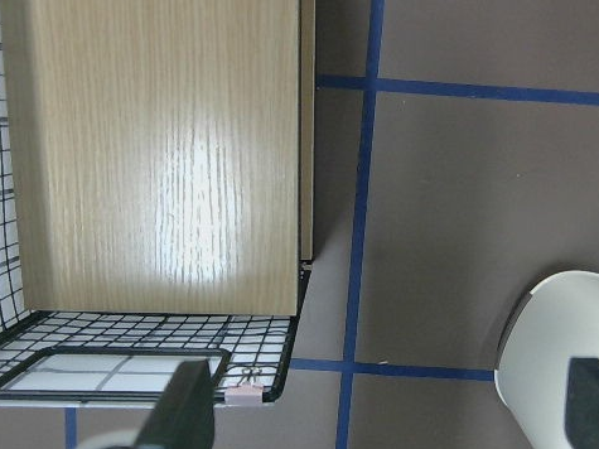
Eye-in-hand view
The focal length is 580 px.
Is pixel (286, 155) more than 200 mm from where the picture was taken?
Yes.
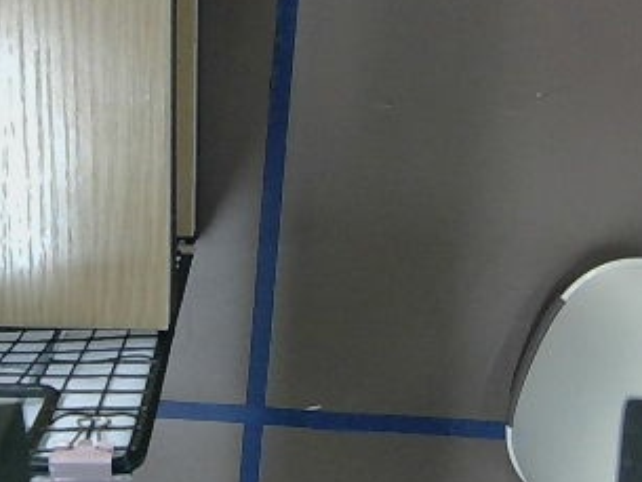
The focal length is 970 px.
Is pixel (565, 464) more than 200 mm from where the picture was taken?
Yes.
